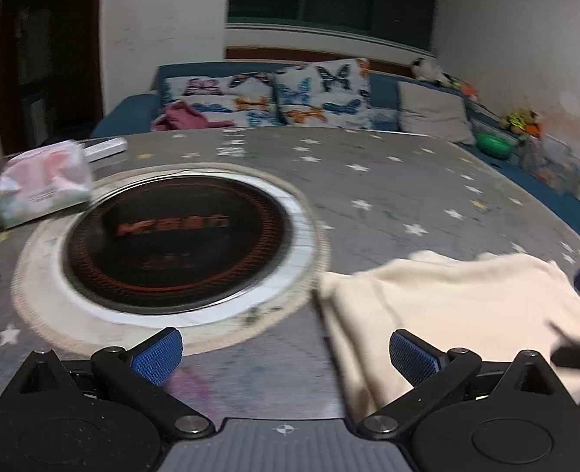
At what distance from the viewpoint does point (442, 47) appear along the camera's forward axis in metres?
2.53

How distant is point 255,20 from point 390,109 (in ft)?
4.40

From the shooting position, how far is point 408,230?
331 millimetres

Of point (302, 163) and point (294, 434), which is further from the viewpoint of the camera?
point (302, 163)

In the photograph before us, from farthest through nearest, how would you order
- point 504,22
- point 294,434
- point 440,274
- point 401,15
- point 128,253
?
point 401,15, point 504,22, point 128,253, point 440,274, point 294,434

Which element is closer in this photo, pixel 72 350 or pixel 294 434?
pixel 294 434

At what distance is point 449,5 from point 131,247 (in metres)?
3.44

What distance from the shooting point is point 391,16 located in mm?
2450

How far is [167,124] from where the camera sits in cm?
142.4

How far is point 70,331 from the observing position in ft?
0.61

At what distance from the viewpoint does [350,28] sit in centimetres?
246.2

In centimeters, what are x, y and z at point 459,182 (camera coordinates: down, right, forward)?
(-9.2, 28.1, 48.0)

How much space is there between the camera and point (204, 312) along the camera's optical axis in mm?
220

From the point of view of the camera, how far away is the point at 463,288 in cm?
23.4

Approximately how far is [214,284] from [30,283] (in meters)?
0.17

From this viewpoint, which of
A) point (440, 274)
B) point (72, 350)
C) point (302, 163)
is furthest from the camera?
point (302, 163)

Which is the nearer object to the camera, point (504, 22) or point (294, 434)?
point (294, 434)

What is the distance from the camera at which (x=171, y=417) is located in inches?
2.38

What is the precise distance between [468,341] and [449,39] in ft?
10.78

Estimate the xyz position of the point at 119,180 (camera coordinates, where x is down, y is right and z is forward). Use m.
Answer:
(-0.077, -0.228, 0.388)

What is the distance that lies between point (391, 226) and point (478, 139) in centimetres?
211.7

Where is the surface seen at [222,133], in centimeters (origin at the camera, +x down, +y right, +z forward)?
(-18.8, -12.2, 56.2)

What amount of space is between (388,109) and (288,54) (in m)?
0.81
